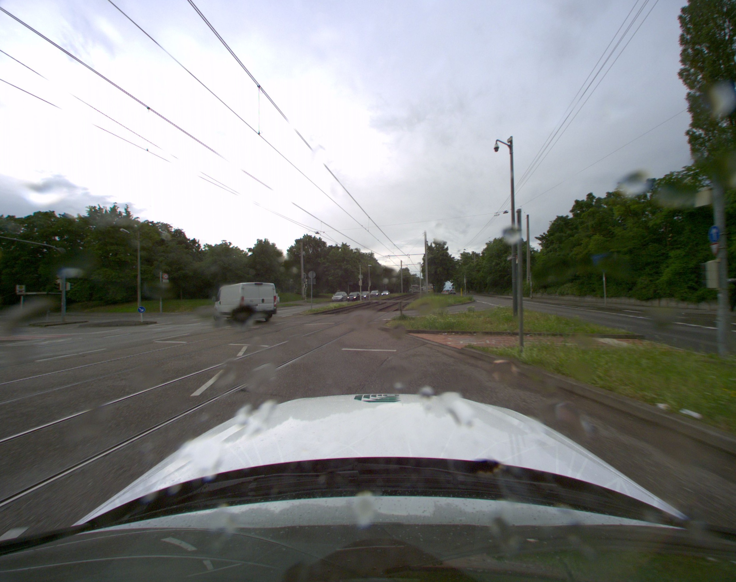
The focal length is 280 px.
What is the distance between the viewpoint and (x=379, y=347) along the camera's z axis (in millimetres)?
7441

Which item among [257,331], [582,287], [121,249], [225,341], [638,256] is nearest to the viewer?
[225,341]

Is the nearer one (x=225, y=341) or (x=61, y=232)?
(x=225, y=341)

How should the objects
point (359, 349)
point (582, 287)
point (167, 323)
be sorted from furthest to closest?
point (582, 287), point (167, 323), point (359, 349)

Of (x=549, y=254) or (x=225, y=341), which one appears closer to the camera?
(x=225, y=341)

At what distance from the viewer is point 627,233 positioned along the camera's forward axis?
72.0ft

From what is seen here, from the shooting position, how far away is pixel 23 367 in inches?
254

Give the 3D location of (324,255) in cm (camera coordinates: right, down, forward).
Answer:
(-1029, -717, 5882)

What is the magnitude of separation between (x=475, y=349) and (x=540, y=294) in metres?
37.1

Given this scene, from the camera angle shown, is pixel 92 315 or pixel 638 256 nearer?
pixel 638 256

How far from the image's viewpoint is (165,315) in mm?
28371

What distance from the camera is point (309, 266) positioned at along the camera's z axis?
5565cm

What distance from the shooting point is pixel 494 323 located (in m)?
9.91

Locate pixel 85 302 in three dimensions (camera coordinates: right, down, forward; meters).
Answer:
(-40.47, 1.87, 38.79)

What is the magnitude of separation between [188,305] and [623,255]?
143 feet

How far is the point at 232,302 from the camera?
15.3 m

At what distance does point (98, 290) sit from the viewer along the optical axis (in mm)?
36132

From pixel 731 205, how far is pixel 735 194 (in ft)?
1.87

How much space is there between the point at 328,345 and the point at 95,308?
4550 cm

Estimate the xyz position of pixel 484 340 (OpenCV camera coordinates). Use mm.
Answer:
(3134, 1422, 7760)

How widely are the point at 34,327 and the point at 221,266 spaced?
17.8 meters

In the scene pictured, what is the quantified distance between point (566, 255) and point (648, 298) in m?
9.81

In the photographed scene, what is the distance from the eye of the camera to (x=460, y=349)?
6495 mm
